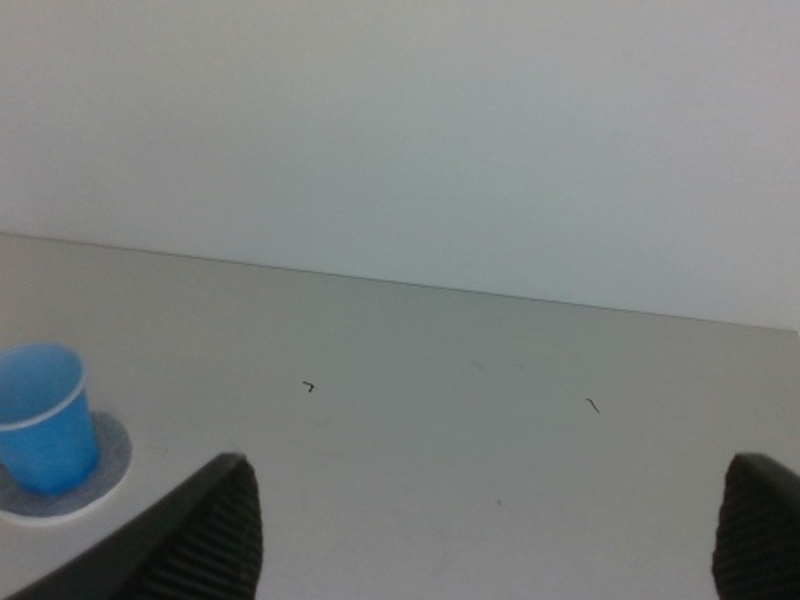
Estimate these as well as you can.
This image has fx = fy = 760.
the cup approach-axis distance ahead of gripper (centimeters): 30
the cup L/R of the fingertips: left
